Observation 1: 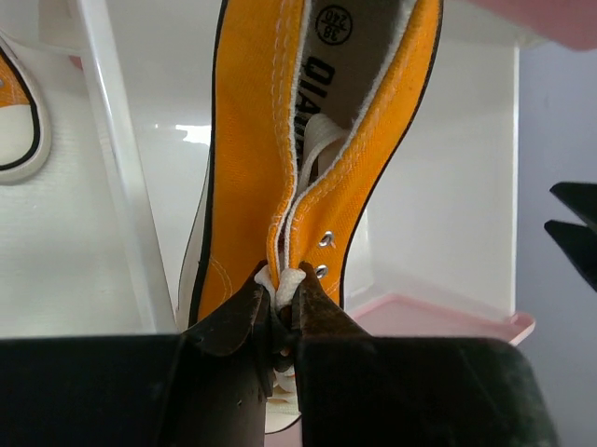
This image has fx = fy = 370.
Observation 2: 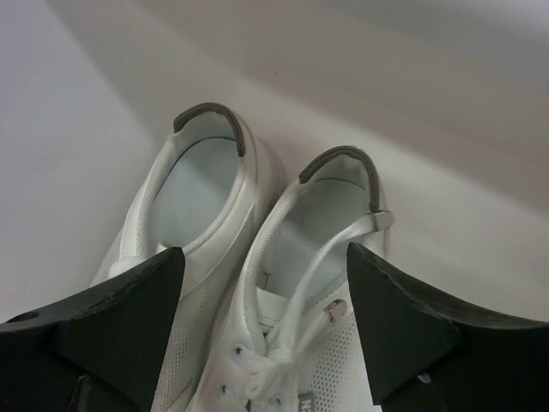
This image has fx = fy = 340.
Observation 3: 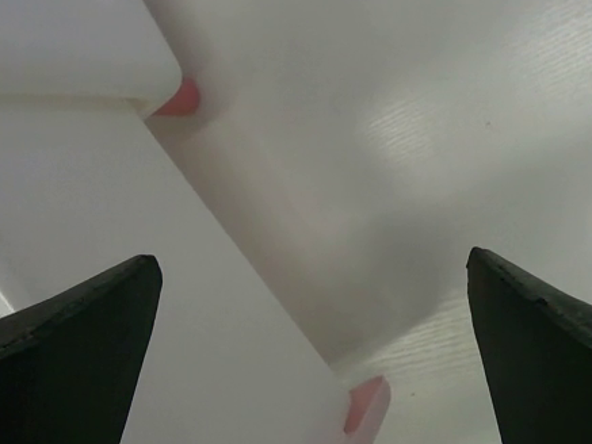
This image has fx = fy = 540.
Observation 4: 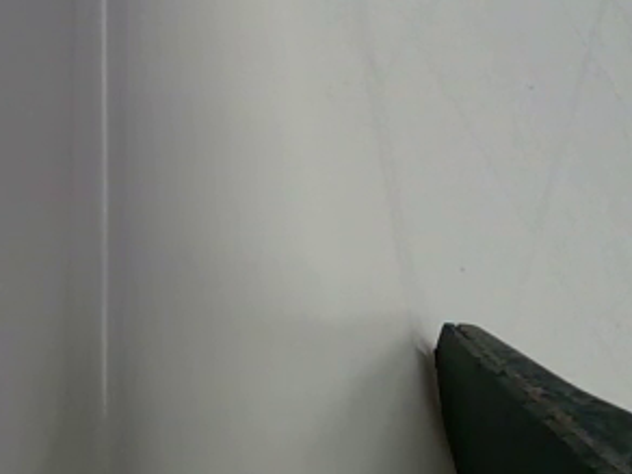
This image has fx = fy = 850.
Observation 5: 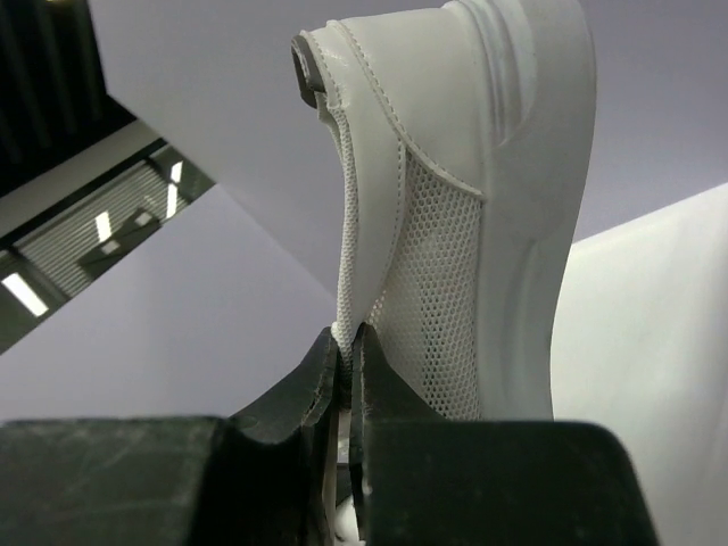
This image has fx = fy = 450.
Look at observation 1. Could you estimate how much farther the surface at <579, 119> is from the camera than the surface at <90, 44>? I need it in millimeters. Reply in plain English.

The extra depth of the surface at <579, 119> over the surface at <90, 44> is 534 mm.

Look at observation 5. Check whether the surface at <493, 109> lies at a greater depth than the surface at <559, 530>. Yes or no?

yes

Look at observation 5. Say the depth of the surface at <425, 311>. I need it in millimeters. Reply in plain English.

The surface at <425, 311> has a depth from the camera of 133 mm.

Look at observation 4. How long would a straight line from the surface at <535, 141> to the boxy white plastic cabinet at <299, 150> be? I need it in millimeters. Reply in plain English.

Going straight from the surface at <535, 141> to the boxy white plastic cabinet at <299, 150> covers 85 mm.

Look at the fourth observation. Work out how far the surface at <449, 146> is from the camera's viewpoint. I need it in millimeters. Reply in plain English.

Relative to the camera, the surface at <449, 146> sits at a depth of 172 mm.

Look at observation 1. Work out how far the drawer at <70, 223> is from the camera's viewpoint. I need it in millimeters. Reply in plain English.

Seen from the camera, the drawer at <70, 223> lies at a depth of 328 mm.

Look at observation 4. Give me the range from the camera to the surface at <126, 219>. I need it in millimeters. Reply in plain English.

Along the camera's viewing axis, the surface at <126, 219> is 141 mm out.

